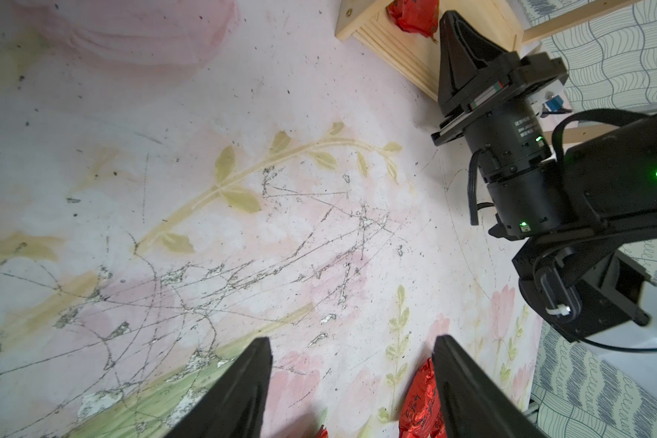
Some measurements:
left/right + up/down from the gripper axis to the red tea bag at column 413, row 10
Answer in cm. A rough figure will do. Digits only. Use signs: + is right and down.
5, -13
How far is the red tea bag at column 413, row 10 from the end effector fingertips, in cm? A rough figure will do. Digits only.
25
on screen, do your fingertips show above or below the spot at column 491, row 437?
above
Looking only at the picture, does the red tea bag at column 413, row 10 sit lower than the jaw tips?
no
